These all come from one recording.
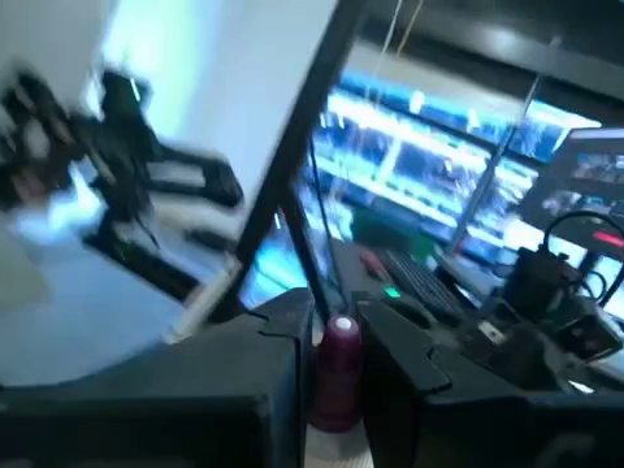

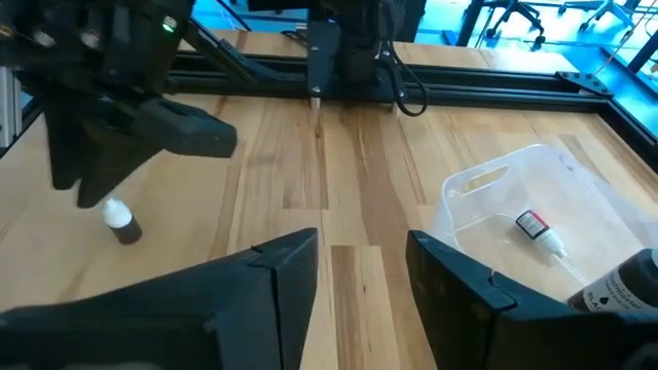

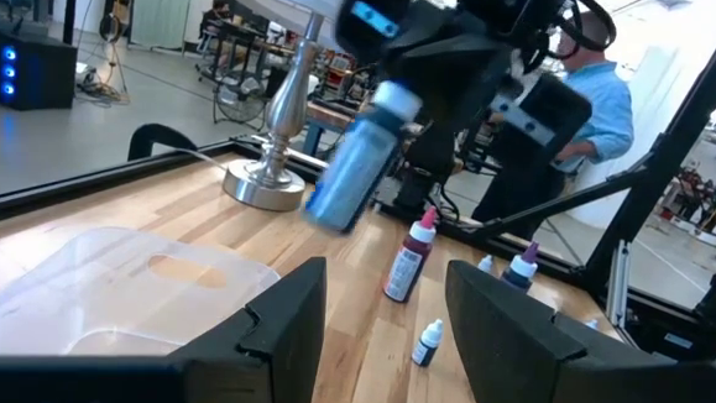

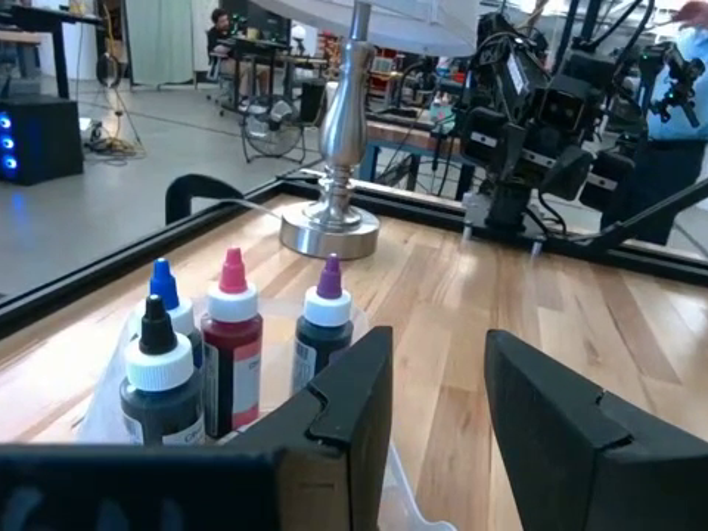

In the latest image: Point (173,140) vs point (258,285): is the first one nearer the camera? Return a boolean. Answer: false
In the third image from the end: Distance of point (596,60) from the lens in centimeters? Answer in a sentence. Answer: Seen from the camera, point (596,60) lies at a depth of 262 cm.
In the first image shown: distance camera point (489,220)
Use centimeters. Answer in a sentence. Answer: Point (489,220) has a depth from the camera of 318 cm.
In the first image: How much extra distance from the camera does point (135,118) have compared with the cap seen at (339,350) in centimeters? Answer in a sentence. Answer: How much farther point (135,118) is than the cap seen at (339,350) from the camera: 56 cm.
